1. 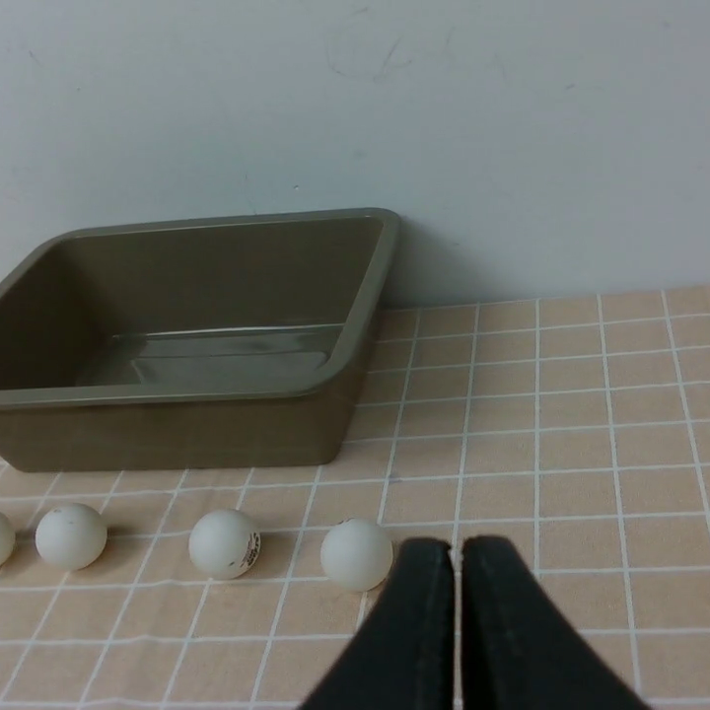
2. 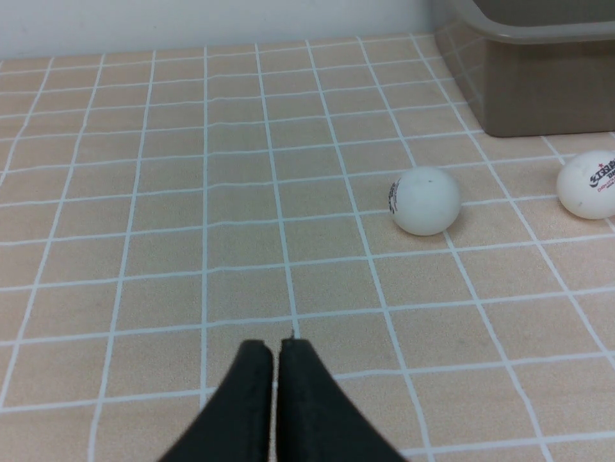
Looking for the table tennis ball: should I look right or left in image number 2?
Right
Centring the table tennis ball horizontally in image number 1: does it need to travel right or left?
Right
